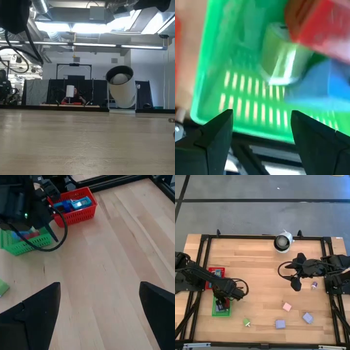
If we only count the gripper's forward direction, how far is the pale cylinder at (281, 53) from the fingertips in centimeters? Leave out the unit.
0.5
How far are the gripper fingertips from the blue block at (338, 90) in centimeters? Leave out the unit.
5.1
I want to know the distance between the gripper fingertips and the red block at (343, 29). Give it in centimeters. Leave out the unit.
6.9
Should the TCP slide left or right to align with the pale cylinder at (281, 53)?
right
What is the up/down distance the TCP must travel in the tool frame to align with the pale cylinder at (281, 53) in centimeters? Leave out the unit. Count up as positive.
+4.2
